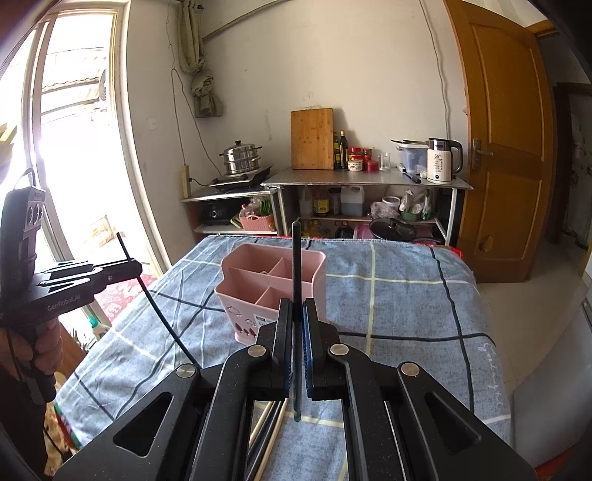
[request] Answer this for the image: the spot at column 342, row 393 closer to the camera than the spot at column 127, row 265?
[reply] Yes.
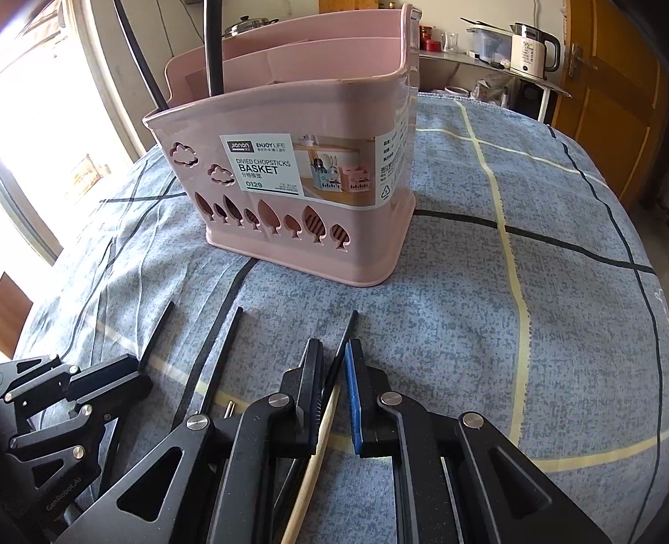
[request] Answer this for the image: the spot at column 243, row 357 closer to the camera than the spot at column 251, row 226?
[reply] Yes.
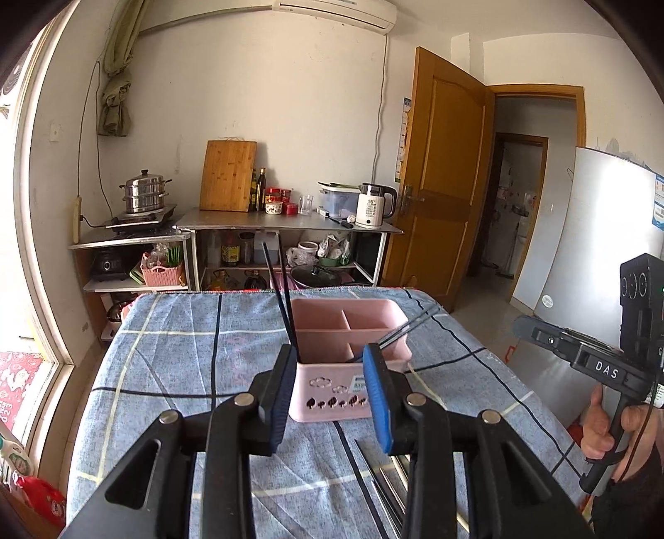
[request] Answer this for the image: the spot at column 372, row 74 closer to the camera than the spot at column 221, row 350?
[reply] No.
